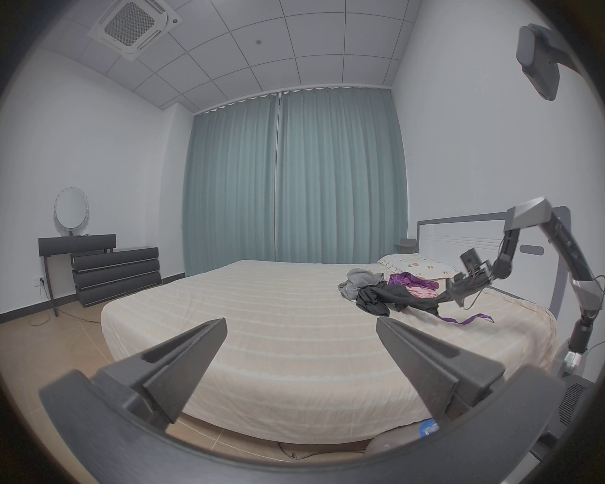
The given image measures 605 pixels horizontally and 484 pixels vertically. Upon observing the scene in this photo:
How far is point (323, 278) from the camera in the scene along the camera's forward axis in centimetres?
114.5

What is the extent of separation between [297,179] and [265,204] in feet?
1.716

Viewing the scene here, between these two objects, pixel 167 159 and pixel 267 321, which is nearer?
pixel 267 321

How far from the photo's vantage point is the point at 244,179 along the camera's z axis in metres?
2.105

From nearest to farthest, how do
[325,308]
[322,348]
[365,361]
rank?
[365,361], [322,348], [325,308]

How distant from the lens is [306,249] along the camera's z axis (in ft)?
6.704

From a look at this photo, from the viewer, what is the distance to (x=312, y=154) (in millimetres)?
1957

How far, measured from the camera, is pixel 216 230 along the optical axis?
220.8 cm

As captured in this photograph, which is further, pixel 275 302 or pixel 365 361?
pixel 275 302

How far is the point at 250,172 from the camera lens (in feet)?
6.848

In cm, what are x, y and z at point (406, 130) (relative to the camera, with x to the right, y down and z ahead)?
(131.2, -139.4, 158.7)

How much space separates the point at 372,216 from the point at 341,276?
43.13 inches

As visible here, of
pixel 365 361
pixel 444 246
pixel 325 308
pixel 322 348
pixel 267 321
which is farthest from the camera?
pixel 444 246

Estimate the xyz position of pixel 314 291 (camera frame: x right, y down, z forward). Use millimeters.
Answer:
(68, 274, 869)

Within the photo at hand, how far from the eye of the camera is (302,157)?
197.9 cm

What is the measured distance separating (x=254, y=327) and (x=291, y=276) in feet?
2.178

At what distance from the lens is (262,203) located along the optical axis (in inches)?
82.17

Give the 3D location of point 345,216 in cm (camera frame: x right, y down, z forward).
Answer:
(53.6, -30.3, 194.9)

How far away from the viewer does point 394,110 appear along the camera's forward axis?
172.3 centimetres

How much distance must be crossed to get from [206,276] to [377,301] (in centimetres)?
112.3

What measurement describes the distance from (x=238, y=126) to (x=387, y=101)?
7.355ft

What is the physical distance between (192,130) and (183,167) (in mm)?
745

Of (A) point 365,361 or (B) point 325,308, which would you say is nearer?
(A) point 365,361
